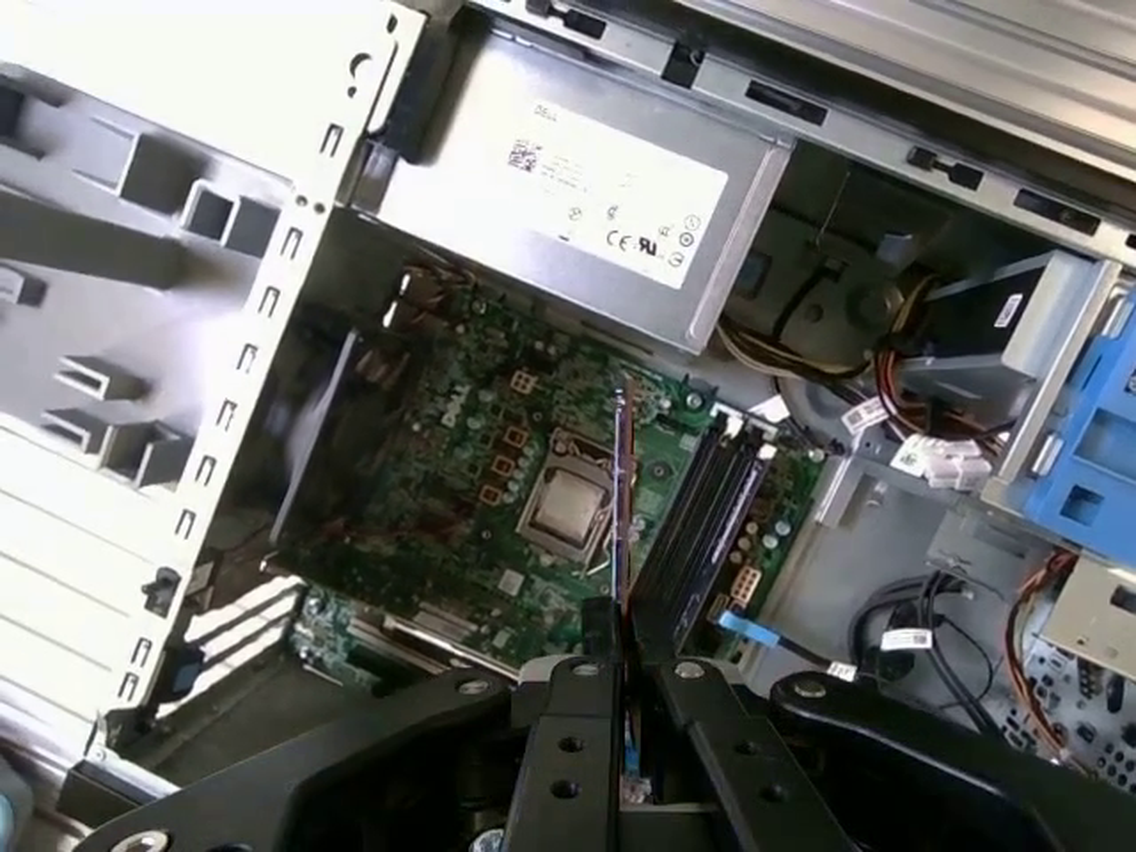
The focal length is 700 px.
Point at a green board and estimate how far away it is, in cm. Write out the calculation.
Pixel: (487, 563)
Edges: (431, 629), (573, 337)
Size in pixels = √((573 - 431)² + (629 - 337)²) = 325 px
Real size ≈ 17.3 cm
Distance from the camera = focal length × real size / size in pixels = 700 × 17.3 / 325 = 37.3 cm
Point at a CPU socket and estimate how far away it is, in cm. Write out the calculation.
Pixel: (565, 515)
Edges: (554, 552), (595, 444)
Size in pixels = √((595 - 554)² + (552 - 444)²) = 116 px
Real size ≈ 6.5 cm
Distance from the camera = focal length × real size / size in pixels = 700 × 6.5 / 116 = 39.2 cm
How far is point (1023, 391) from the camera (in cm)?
25.4
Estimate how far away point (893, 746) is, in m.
0.095
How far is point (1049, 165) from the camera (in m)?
0.214
